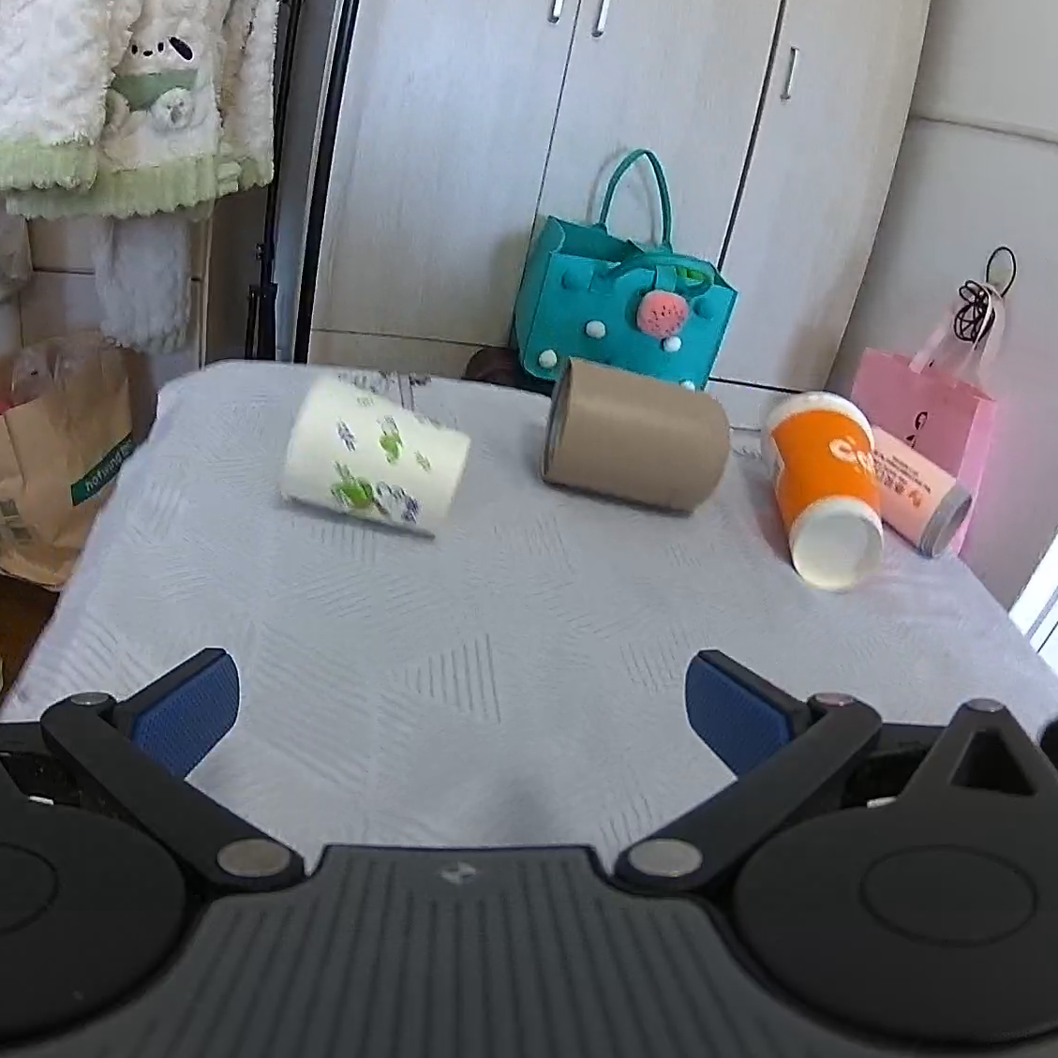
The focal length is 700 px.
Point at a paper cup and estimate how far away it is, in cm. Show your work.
Location: (365, 457)
Endpoints: (293, 431), (456, 486)
Apparent size = √((456 - 293)² + (486 - 431)²) = 172 px
Real size ≈ 7.9 cm
Depth = focal length · real size / apparent size = 700 · 7.9 / 172 = 32.2 cm
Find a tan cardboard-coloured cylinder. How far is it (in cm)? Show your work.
Location: (625, 436)
Endpoints: (623, 499), (651, 378)
Apparent size = √((651 - 623)² + (499 - 378)²) = 124 px
Real size ≈ 7.2 cm
Depth = focal length · real size / apparent size = 700 · 7.2 / 124 = 40.6 cm
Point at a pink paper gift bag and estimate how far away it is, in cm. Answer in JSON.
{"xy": [927, 406], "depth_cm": 94.1}
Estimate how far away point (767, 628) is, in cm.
33.6
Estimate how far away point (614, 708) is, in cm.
27.2
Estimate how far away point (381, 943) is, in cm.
5.0
